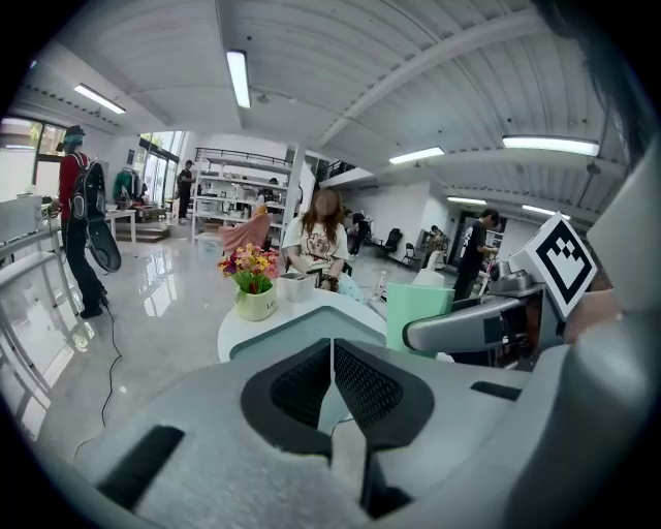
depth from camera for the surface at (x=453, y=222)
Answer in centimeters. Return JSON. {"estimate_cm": 490.5}
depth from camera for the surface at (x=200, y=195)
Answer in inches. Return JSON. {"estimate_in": 94.6}
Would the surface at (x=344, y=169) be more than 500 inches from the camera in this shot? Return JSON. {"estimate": false}
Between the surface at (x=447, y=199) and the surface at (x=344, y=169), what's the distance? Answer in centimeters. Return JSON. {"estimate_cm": 374.0}
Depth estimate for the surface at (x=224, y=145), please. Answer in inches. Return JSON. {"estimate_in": 125.7}
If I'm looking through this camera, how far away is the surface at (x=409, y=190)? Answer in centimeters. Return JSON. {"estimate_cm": 435.5}
